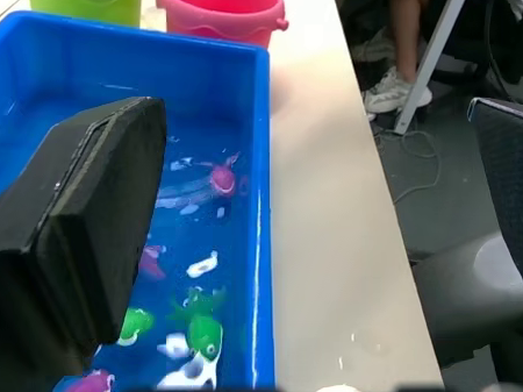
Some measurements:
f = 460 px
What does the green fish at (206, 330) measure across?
It measures about 17 millimetres.
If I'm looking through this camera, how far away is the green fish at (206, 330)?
Close to 237 millimetres.
